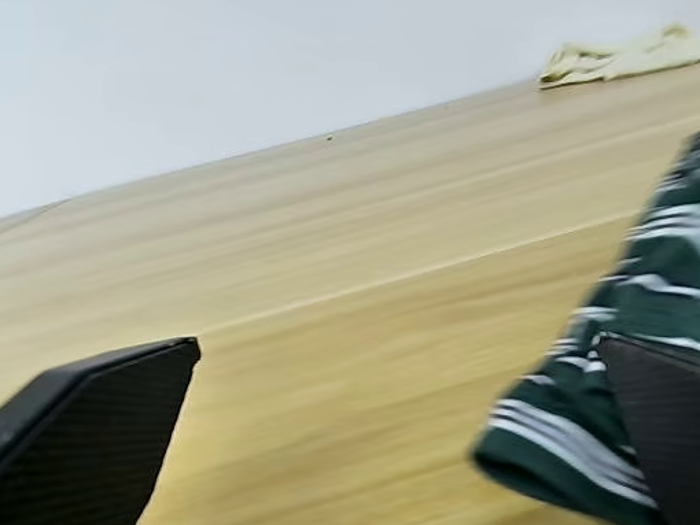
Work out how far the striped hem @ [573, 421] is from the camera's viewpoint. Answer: 92 mm
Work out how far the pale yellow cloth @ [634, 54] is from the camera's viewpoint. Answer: 495 mm
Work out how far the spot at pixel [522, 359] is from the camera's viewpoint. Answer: 134 mm
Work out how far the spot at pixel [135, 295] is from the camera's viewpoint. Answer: 268 mm
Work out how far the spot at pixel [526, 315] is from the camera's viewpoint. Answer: 152 mm
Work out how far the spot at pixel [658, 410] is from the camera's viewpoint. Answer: 70 mm
